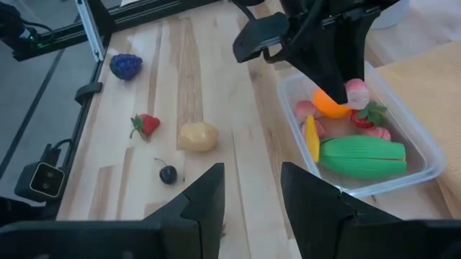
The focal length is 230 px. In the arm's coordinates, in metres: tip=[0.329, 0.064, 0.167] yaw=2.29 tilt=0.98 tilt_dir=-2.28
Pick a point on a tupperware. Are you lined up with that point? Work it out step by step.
Tupperware: pixel (422, 142)
Spot straight below the gripper: (275, 240)
Gap right in the image ≈ 0.156 m
Gap up in the image ≈ 0.076 m
Image right, in the arm's axes = (cos(yaw), sin(yaw)) = (cos(2.29), sin(2.29)) = (-0.659, 0.752)
Image up, in the arm's axes = (-sin(yaw), cos(yaw)) = (-0.752, -0.659)
Move = gap right * image right + gap up * image up = 0.156 * (-0.659, 0.752) + 0.076 * (-0.752, -0.659) = (-0.160, 0.067) m
New position = tip + move = (0.329, 0.064) + (-0.160, 0.067) = (0.169, 0.131) m
Distance to move = sqrt((-0.160)^2 + 0.067^2) = 0.173 m
Lined up (within 0.02 m)? 0.173 >= 0.02, so no
